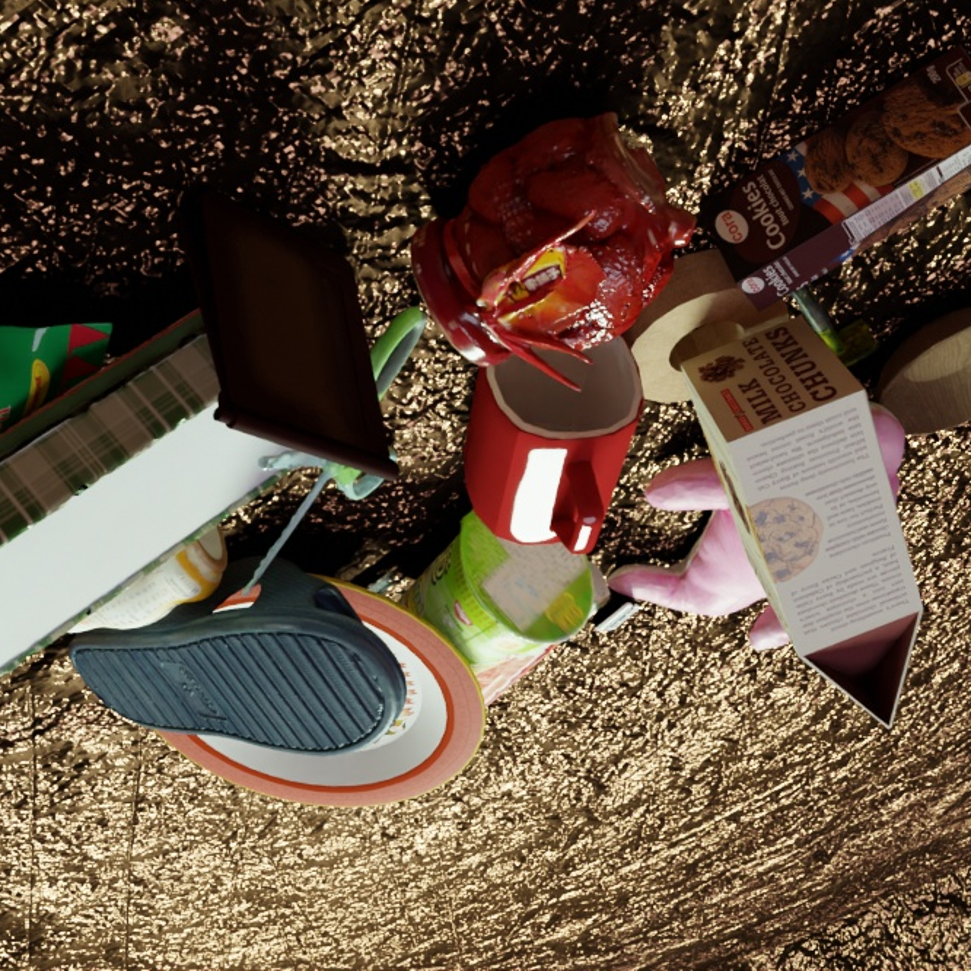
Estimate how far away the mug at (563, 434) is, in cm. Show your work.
Opposite edges: (590, 348), (590, 552)
Physical size ≈ 10.5 cm
Size in the image = 552 - 348 = 204 px
Focal length ≈ 1340 px
Depth = focal length · physical size / size in the image = 1340 · 10.5 / 204 = 69.0 cm
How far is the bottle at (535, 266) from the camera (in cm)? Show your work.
Opposite edges: (456, 349), (651, 158)
Physical size ≈ 11.7 cm
Size in the image = √((651 - 456)² + (349 - 158)²) = 273 px
Depth = focal length · physical size / size in the image = 1340 · 11.7 / 273 = 57.4 cm
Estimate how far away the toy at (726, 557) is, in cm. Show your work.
Opposite edges: (610, 587), (902, 427)
Physical size ≈ 21.7 cm
Size in the image = √((902 - 610)² + (587 - 427)²) = 333 px
Depth = focal length · physical size / size in the image = 1340 · 21.7 / 333 = 87.3 cm
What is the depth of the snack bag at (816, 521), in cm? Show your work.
Opposite edges: (746, 332), (889, 726)
Physical size ≈ 22.5 cm
Size in the image = √((889 - 746)² + (726 - 332)²) = 419 px
Depth = focal length · physical size / size in the image = 1340 · 22.5 / 419 = 72.0 cm
